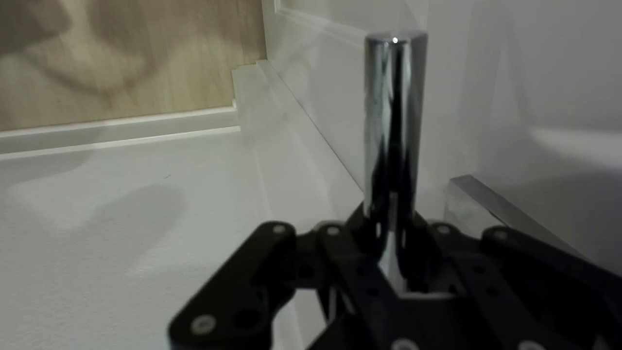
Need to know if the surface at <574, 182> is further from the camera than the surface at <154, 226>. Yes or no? No
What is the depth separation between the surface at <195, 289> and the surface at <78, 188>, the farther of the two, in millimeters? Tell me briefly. My estimate is 263 mm.
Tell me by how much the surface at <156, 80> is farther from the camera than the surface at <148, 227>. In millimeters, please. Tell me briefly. Roughly 444 mm.
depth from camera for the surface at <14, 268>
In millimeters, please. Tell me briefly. Somewhere near 495 mm.
